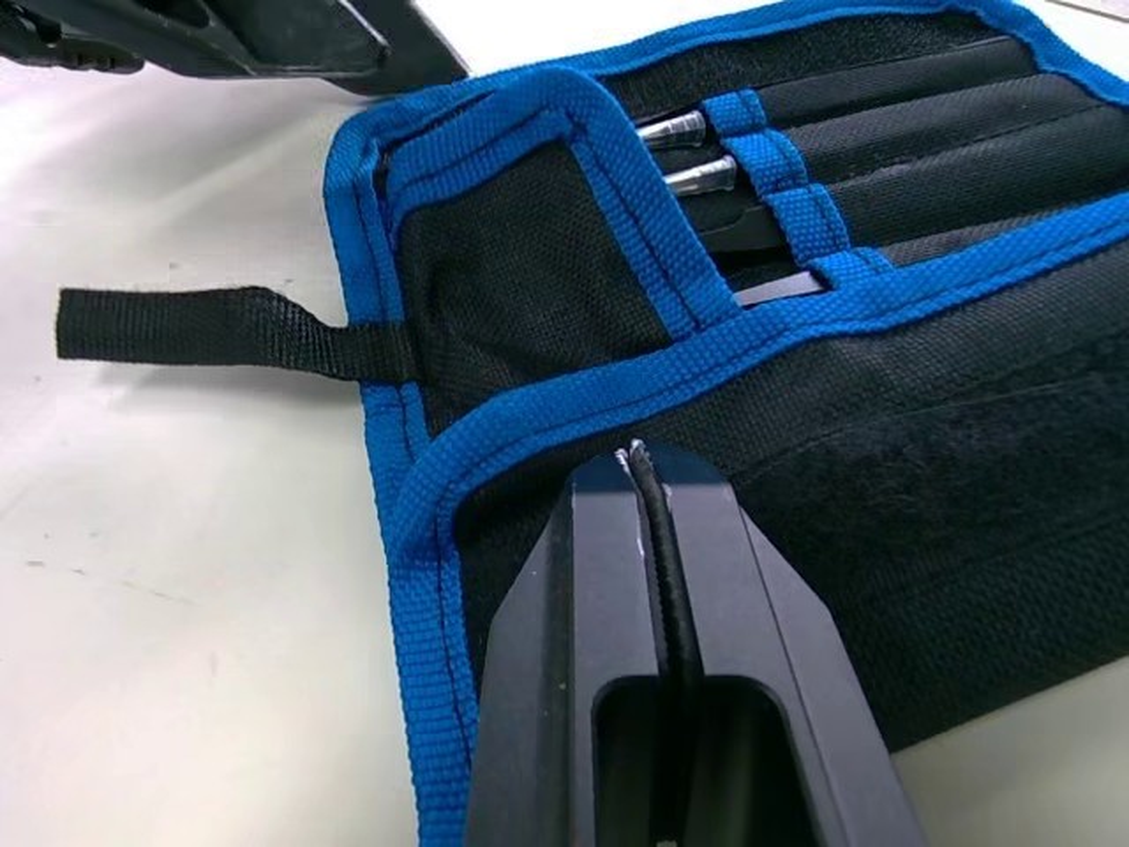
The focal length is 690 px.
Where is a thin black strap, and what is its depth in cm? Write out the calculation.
Pixel: (224, 325)
Edges: (59, 316), (409, 341)
Size in pixels = √((409 - 59)² + (341 - 316)²) = 351 px
Real size ≈ 6.8 cm
Distance from the camera = focal length × real size / size in pixels = 690 × 6.8 / 351 = 13.4 cm
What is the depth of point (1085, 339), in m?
0.104
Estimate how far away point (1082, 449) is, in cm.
9.6
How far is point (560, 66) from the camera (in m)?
0.136
